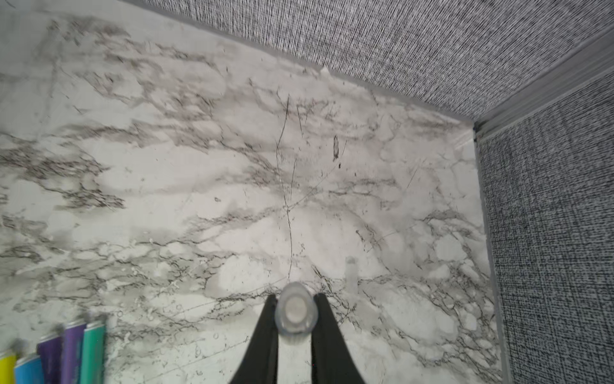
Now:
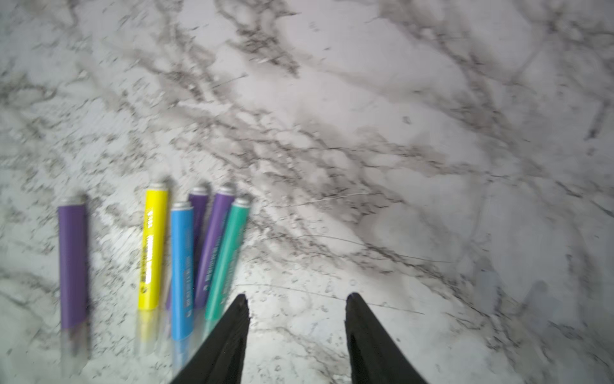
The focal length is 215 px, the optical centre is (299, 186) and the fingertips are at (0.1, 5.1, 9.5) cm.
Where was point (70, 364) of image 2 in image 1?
out of view
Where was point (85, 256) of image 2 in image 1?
out of view
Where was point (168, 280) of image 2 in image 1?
out of view
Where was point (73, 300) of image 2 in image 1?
out of view
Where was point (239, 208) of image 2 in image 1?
[91, 331]
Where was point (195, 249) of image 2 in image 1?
out of view
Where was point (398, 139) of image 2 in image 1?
[215, 214]
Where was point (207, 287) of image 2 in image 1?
out of view
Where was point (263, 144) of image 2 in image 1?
[106, 268]
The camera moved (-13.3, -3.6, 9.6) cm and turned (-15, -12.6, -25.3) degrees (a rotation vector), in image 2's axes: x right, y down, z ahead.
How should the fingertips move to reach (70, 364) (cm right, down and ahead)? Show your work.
Same point in image 1: out of view, so can't triangulate
Depth by eye: about 17.6 cm
Right of the camera: about -18.7 cm
Down from the camera: about 13.7 cm
Offset = (right, down, depth) - fingertips = (-18.7, 13.7, 17.6) - (0.1, 5.1, 9.5) = (-18.8, 8.6, 8.1) cm
Would closing now pinch that exact spot? no
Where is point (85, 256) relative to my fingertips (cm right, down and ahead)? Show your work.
Same point in image 1: out of view, so can't triangulate
Depth by eye: about 18.8 cm
Right of the camera: about -18.7 cm
Down from the camera: about 5.7 cm
Offset = (right, down, depth) - fingertips = (-18.7, 5.7, 18.8) - (0.1, 5.1, 9.5) = (-18.8, 0.6, 9.3) cm
Would closing now pinch that exact spot? no
